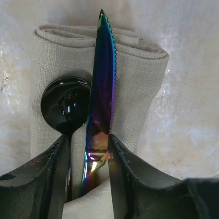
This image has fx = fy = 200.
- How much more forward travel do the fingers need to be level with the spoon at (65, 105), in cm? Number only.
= 1.2
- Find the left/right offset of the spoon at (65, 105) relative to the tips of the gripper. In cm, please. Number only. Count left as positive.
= 1.5
